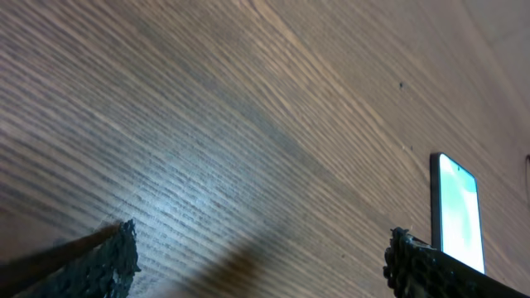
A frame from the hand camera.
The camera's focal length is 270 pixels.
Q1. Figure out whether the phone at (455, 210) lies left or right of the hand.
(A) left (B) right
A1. (B)

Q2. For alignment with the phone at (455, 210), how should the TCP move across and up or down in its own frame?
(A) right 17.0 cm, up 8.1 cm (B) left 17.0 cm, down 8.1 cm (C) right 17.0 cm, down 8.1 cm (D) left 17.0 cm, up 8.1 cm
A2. (C)

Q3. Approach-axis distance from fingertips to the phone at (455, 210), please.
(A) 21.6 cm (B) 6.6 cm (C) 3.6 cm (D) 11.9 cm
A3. (D)

